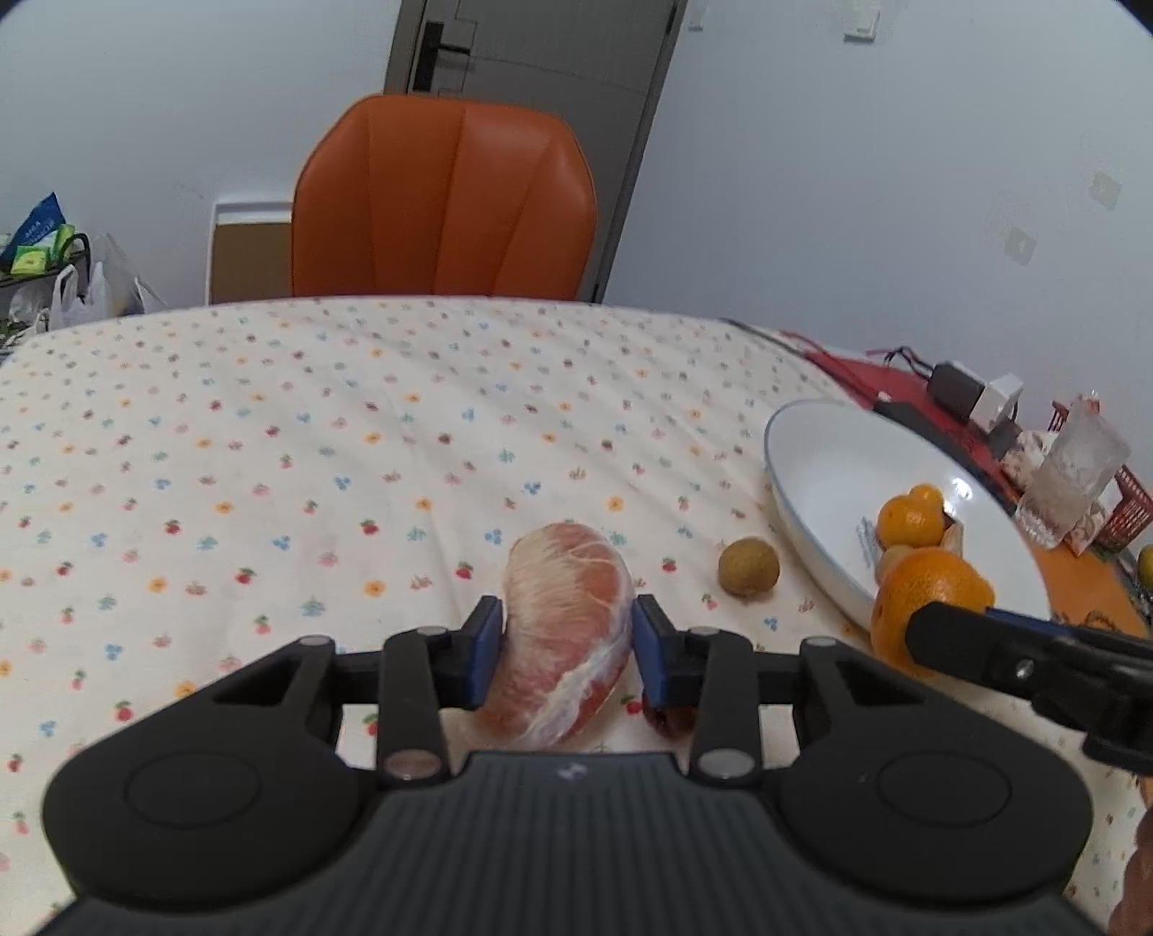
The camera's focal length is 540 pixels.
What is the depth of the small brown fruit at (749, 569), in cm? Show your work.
True size ≈ 2.8 cm
Edges: (749, 536), (749, 600)
Size in the image = 600 - 536 = 64 px
Distance = focal length × true size / size in the image = 540 × 2.8 / 64 = 23.6 cm
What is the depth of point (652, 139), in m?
1.554
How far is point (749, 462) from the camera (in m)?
0.312
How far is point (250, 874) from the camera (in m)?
0.036
